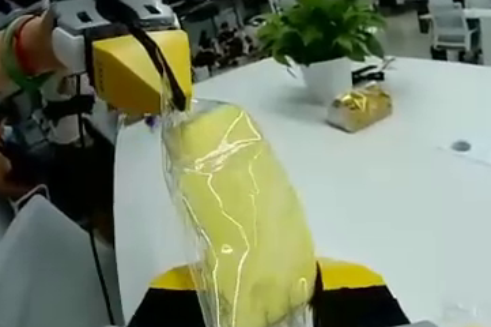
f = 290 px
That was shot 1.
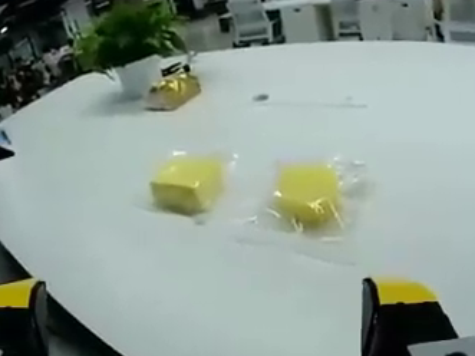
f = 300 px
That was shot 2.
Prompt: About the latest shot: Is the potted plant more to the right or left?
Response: left

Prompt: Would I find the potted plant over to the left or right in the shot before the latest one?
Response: right

